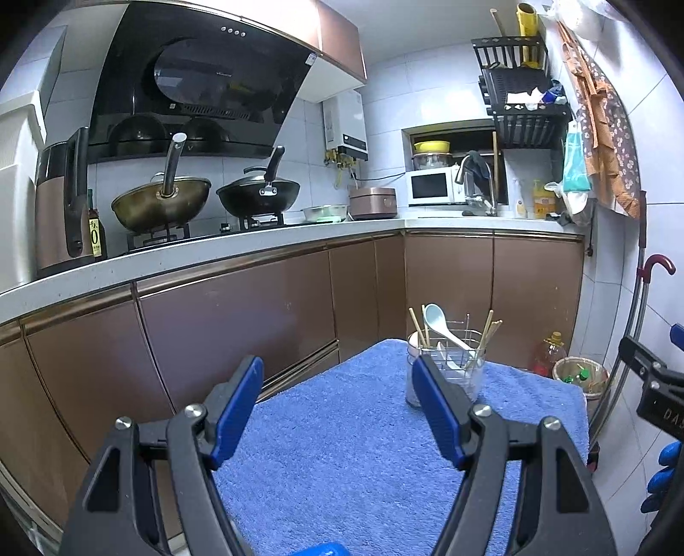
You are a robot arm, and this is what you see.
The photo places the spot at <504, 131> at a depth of 101.2 cm.
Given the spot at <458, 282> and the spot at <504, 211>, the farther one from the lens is the spot at <504, 211>.
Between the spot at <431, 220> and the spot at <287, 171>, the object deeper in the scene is the spot at <287, 171>.
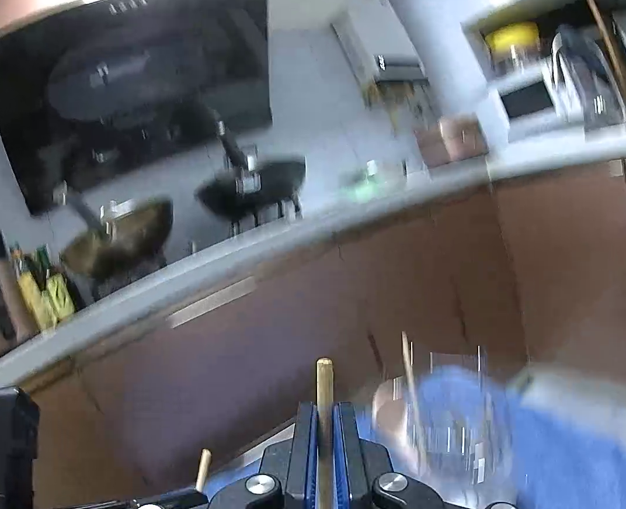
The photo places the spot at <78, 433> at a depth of 48.6 cm.
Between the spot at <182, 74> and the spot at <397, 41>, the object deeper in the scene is the spot at <397, 41>.
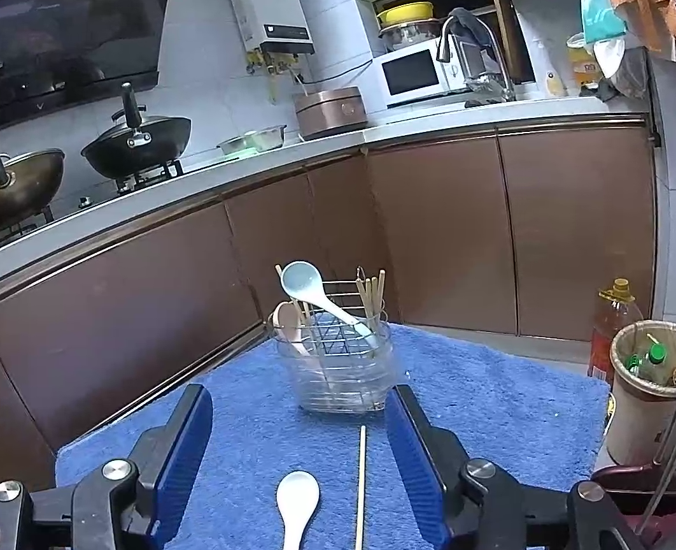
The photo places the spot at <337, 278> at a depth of 117.0 cm.
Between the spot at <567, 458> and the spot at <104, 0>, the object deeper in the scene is the spot at <104, 0>.
